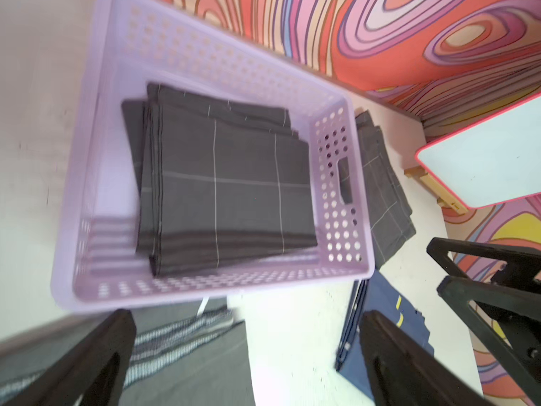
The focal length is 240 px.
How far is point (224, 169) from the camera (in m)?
0.299
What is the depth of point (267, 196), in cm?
32.5
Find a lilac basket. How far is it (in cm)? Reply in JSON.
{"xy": [148, 43], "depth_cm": 26.4}
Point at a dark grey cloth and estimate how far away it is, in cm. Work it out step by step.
Location: (393, 228)
Edge pixels: (379, 127), (396, 252)
Apparent span = √((396 − 379)² + (252 − 127)²) = 126 px
Actual span ≈ 24.7 cm
Depth = focal length × actual span ÷ apparent span = 240 × 24.7 ÷ 126 = 47.0 cm
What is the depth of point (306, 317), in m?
0.342
